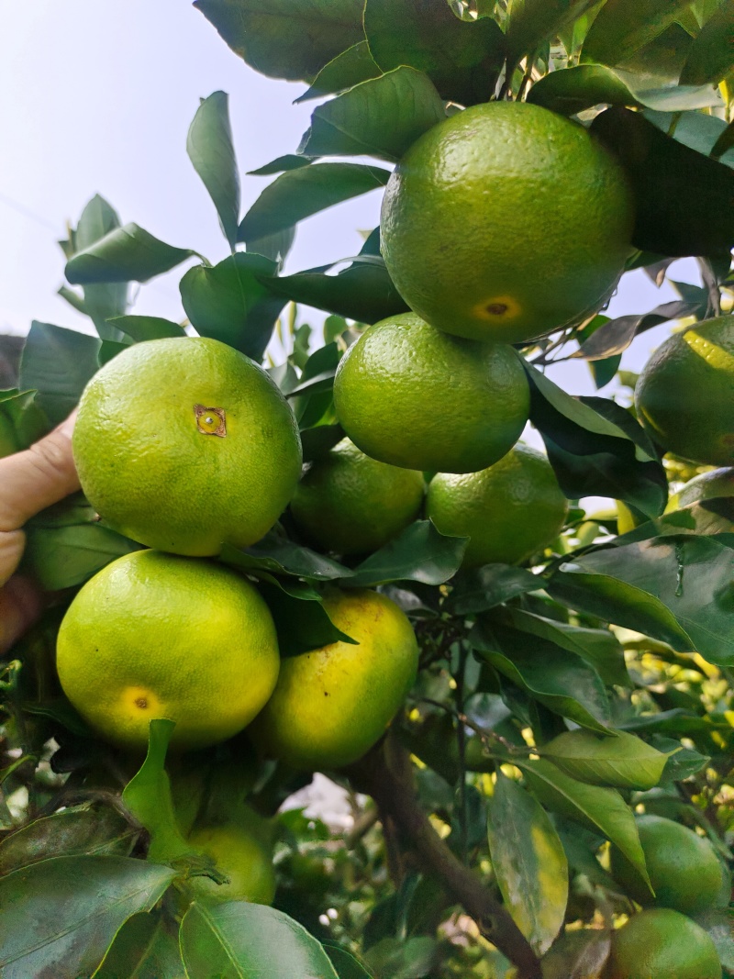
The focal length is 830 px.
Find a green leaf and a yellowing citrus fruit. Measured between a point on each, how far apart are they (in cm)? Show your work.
Green leaf: pixel (614, 92), depth ≈ 23.2 cm
Yellowing citrus fruit: pixel (506, 223), depth ≈ 23.5 cm
Offset in the image plane ≈ 4.6 cm
Depth offset = 23.5 - 23.2 = 0.3 cm
Distance = sqrt(offset in the image plane^2 + depth offset^2) = sqrt(4.6^2 + 0.3^2) = 4.6 cm
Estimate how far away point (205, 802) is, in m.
0.33
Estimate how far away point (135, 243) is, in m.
0.32
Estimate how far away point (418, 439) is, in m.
0.29
